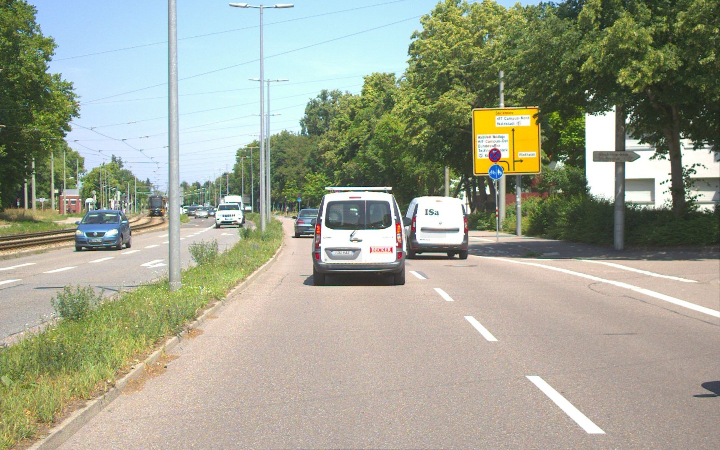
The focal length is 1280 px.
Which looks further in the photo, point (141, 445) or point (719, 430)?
point (719, 430)

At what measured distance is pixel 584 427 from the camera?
891 centimetres

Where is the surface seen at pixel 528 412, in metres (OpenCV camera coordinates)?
(1.27, 1.42, 9.53)

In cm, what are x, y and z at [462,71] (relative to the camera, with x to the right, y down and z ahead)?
(559, -794, 6878)

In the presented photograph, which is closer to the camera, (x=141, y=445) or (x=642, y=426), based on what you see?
(x=141, y=445)

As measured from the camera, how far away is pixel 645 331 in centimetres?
1561

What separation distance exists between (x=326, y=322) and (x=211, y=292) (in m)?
2.64

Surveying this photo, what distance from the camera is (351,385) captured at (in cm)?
1089

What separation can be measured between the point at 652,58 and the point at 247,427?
29147 millimetres

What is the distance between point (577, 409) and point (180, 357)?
4480mm

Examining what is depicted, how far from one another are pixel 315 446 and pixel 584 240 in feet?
135

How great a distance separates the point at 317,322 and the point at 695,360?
5.26m

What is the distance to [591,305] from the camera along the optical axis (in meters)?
19.2

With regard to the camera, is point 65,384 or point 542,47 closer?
point 65,384

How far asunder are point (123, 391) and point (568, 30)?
29015mm

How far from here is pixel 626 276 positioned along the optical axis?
89.3 ft

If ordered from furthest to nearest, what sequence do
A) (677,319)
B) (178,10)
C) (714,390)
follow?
(178,10) > (677,319) > (714,390)

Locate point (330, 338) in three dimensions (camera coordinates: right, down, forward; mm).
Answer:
(-303, 1322, 14544)

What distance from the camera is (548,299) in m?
20.3

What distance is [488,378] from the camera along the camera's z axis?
11365 mm

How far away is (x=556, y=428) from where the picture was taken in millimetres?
8955

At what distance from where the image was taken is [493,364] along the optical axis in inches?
490

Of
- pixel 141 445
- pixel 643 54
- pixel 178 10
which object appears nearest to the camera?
pixel 141 445
